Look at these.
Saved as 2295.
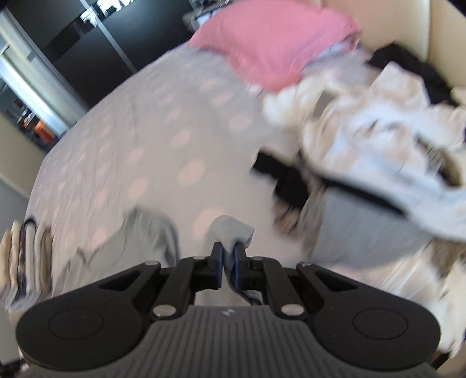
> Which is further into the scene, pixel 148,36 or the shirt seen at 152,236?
pixel 148,36
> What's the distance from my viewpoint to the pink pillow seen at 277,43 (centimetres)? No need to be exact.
51 centimeters
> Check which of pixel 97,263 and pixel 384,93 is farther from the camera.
pixel 97,263
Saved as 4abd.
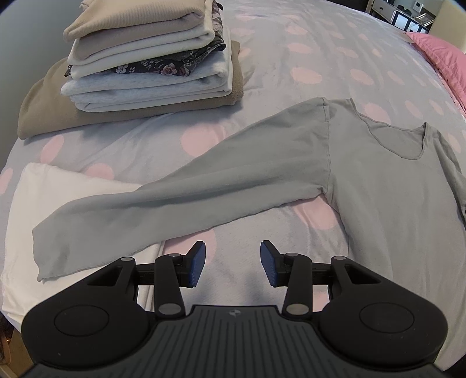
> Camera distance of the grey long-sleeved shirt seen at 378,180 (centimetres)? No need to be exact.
28 centimeters
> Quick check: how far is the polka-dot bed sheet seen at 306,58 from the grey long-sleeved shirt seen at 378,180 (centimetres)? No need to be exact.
34 centimeters
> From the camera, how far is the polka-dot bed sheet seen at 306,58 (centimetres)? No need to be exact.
43 centimeters
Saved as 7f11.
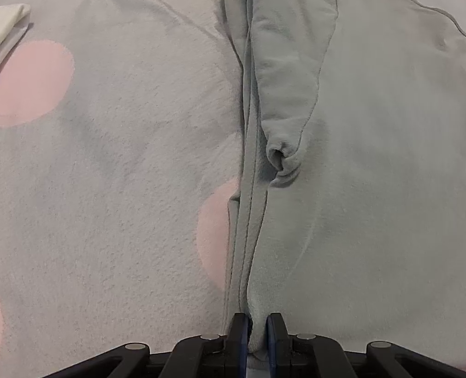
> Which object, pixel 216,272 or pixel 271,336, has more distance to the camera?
pixel 216,272
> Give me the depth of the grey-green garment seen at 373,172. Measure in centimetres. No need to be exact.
17 centimeters
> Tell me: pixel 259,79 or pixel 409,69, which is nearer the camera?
pixel 259,79
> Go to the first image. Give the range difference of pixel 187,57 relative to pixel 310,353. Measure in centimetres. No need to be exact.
91 centimeters
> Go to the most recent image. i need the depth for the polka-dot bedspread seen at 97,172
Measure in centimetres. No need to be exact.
17 centimeters
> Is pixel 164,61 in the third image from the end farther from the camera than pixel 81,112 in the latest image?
yes
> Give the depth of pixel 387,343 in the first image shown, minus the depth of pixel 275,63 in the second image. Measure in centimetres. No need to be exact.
-37 centimeters
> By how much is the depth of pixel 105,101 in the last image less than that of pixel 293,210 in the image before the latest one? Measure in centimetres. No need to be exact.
8 centimeters
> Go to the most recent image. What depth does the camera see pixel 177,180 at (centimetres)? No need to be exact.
17 centimeters
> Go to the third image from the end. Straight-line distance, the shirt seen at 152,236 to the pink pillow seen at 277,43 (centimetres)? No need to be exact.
62 centimeters
